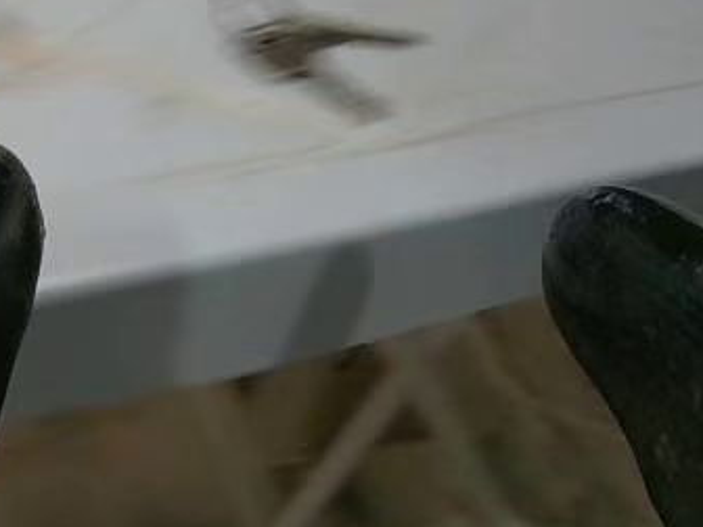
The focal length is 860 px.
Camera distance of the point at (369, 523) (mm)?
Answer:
962 mm or so.
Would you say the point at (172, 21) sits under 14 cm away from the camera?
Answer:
nope
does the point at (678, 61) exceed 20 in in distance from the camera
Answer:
nope
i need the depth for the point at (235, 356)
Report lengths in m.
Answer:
Somewhere near 0.230 m.
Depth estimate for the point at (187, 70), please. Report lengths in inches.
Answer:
It's 10.9 in away.
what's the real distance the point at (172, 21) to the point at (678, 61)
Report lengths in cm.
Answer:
Close to 18.3 cm.
